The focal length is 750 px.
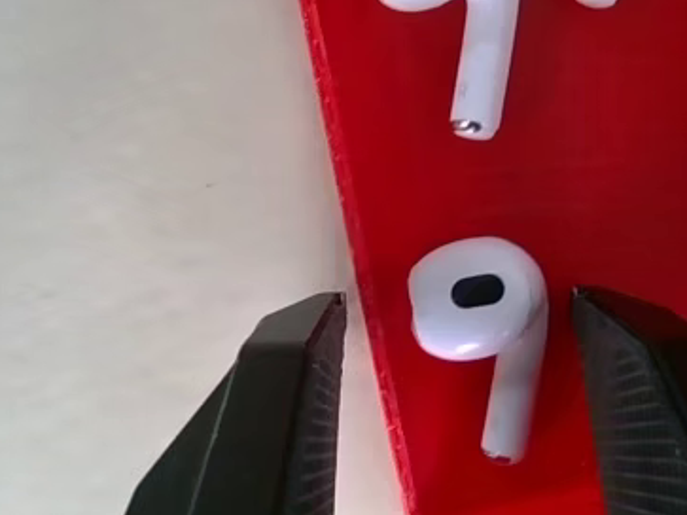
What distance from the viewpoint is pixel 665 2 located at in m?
0.094

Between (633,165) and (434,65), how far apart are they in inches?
1.18

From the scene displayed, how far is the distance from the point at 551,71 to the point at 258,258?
48mm

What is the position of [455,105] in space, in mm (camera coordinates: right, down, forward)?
(14, -20, 94)

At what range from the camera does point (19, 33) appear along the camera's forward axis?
0.107 metres

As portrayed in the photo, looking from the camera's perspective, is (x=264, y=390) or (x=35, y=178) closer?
(x=264, y=390)

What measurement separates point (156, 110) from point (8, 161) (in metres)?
0.023

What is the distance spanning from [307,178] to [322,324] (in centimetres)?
2.8

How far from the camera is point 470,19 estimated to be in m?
0.091

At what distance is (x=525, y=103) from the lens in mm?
98

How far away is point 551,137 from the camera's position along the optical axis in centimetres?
9.8

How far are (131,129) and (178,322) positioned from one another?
0.092 feet

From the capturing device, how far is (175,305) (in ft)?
0.362

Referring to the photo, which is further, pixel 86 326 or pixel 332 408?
pixel 86 326

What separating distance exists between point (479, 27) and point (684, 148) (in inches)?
1.28

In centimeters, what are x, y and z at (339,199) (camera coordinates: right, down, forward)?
(0.0, -0.8, 10.3)

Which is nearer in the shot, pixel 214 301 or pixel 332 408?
pixel 332 408

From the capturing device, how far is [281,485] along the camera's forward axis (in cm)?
6.4

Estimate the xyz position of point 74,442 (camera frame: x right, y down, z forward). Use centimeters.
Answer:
(-4.0, 2.8, 11.6)

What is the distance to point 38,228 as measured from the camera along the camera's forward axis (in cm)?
11.1

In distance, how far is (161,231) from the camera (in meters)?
0.109
